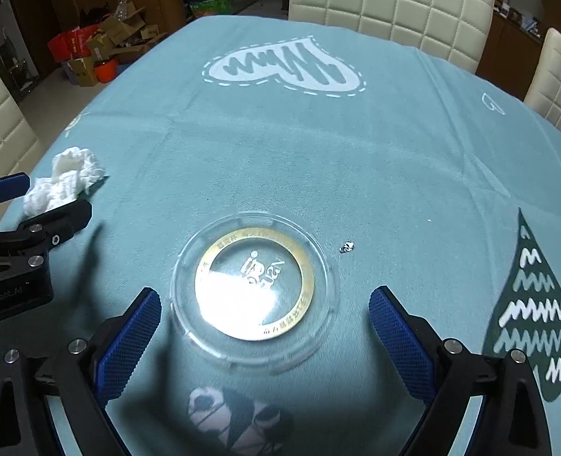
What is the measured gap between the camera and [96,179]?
6.13 inches

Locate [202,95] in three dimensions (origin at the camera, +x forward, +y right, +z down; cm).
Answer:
(21.3, -6.9, -12.0)

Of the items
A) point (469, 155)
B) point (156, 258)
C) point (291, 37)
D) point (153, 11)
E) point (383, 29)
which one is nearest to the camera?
point (156, 258)

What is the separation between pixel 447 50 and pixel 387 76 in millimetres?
288

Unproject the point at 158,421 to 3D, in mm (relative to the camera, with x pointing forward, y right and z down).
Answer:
(96, -58, 96)

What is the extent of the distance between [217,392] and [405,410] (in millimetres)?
96

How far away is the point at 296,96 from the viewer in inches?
8.40

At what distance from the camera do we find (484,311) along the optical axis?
128 mm

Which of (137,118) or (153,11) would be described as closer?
(137,118)

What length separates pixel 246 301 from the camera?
12.8cm

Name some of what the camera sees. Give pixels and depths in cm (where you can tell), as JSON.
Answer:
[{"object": "tiny shiny scrap", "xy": [347, 246], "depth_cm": 14.6}, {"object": "tissue", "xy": [66, 178], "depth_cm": 13.4}, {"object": "gold ring", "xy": [254, 285]}]

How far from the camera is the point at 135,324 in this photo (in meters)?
0.085

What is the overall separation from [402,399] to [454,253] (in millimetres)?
95

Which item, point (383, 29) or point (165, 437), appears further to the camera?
point (383, 29)

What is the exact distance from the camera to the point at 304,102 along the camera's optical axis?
0.687 feet

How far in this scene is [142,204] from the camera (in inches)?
6.10

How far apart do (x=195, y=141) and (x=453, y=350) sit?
0.642 ft

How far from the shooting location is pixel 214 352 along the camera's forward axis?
0.116 meters
